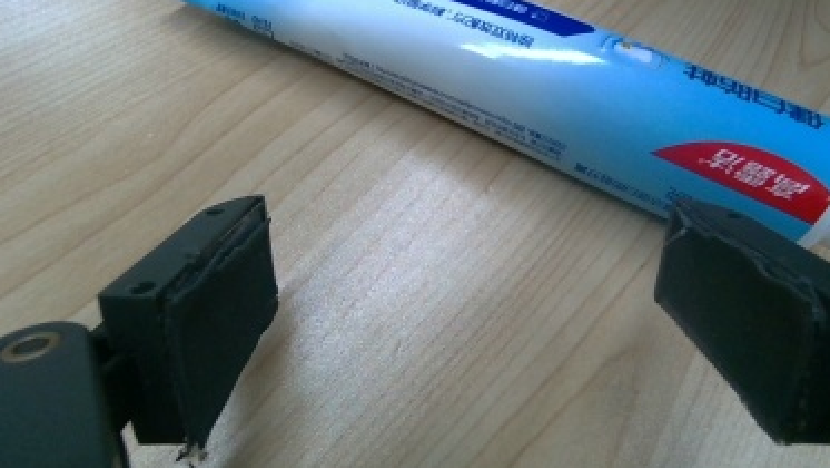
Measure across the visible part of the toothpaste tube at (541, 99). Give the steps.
Actual span ≈ 3.6 cm
Opposite edges: (521, 151), (573, 18)
Span in the image = sqrt((573 - 521)^2 + (151 - 18)^2) = 143 px
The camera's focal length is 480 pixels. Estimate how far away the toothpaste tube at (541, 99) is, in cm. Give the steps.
Depth = focal length * actual span / span in the image = 480 * 3.6 / 143 = 12.1 cm
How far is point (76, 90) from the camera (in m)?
0.135
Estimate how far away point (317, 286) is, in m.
0.117
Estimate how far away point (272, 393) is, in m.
0.105
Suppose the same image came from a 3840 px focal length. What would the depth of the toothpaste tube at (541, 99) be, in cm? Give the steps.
Depth = focal length * actual span / span in the image = 3840 * 3.6 / 143 = 96.7 cm
